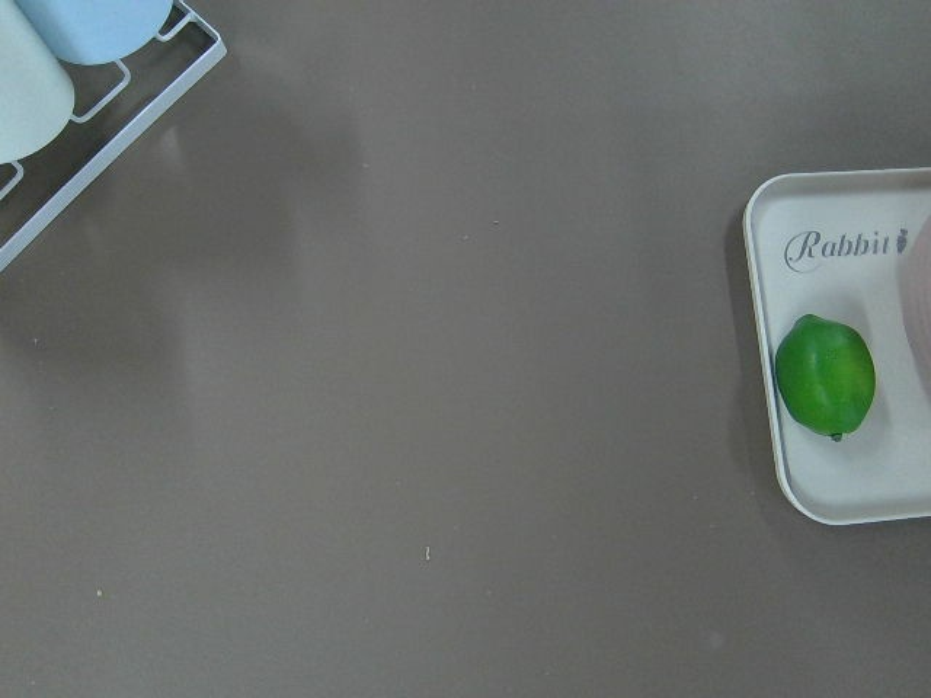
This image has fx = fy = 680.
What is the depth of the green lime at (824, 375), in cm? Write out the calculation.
Real span: about 6.1 cm
Edges: (801, 423), (849, 327)
Span in pixels = sqrt((849 - 801)^2 + (423 - 327)^2) = 107 px
Distance = focal length * real span / span in pixels = 680 * 6.1 / 107 = 38.8 cm
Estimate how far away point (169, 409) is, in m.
0.398
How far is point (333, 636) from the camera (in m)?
0.387
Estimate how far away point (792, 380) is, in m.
0.395
